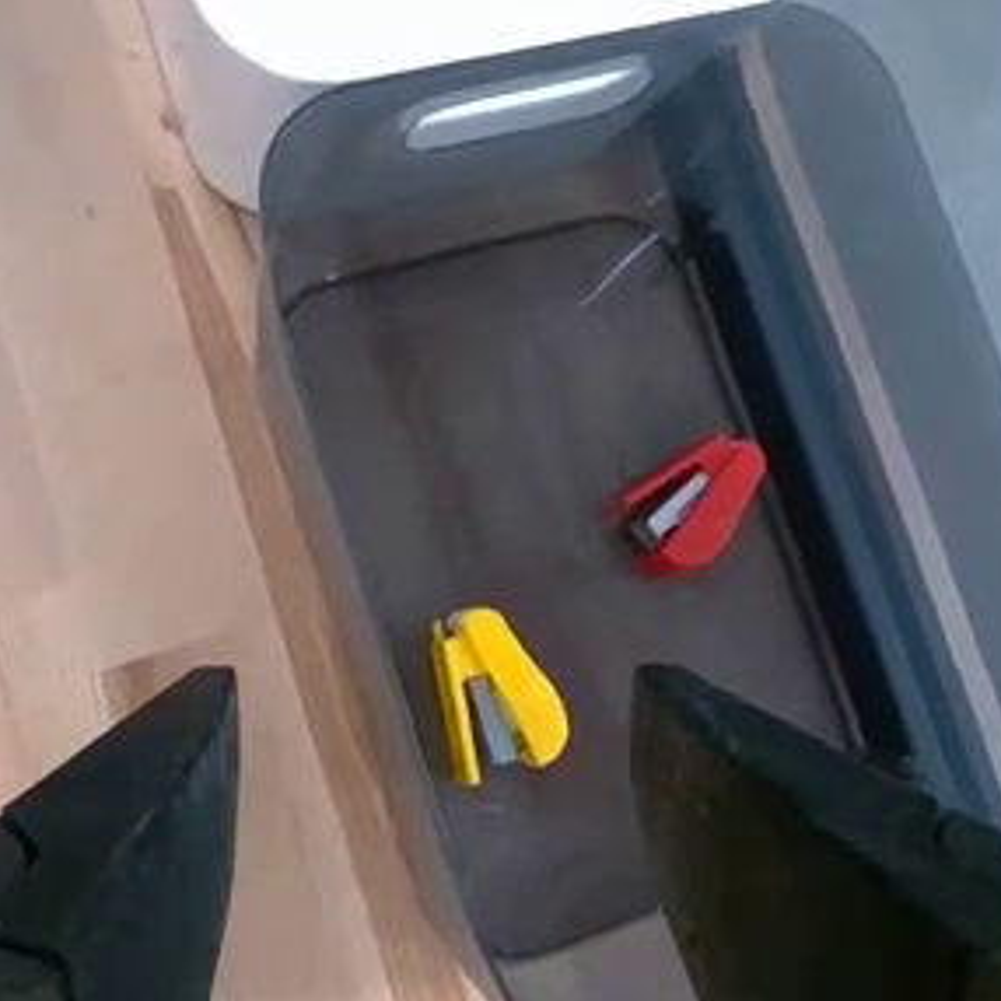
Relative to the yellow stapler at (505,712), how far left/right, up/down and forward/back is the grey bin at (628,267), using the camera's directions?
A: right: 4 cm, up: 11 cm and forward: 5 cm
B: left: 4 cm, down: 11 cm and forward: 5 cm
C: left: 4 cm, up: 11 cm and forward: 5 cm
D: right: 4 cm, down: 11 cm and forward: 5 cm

A

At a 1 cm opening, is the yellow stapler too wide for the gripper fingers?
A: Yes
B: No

A

